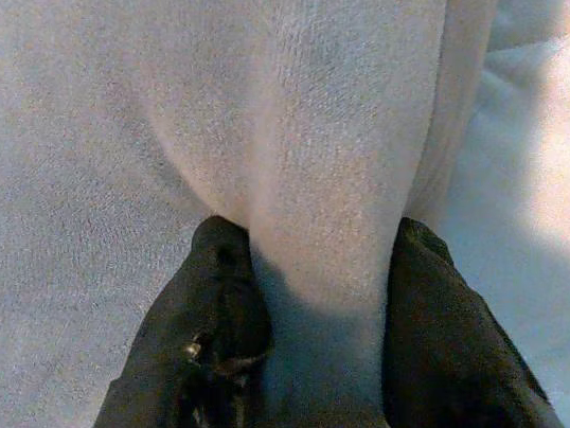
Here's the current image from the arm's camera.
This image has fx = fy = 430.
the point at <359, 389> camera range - 7.4 cm
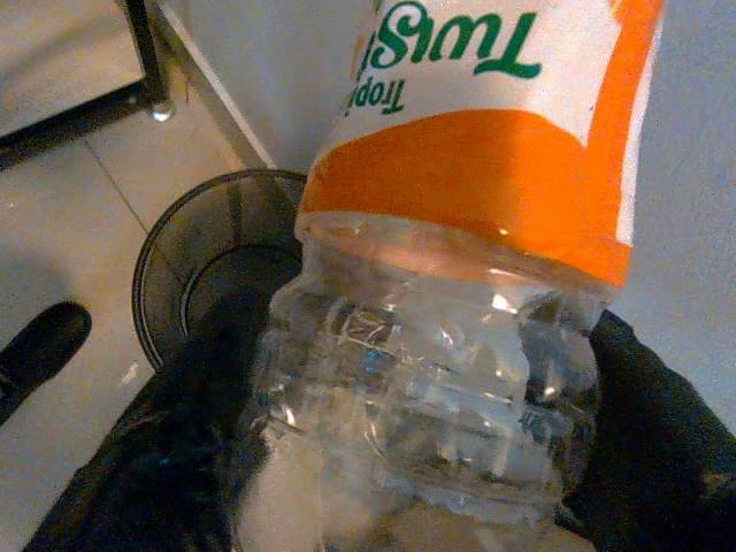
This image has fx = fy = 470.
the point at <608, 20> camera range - 6.8 cm
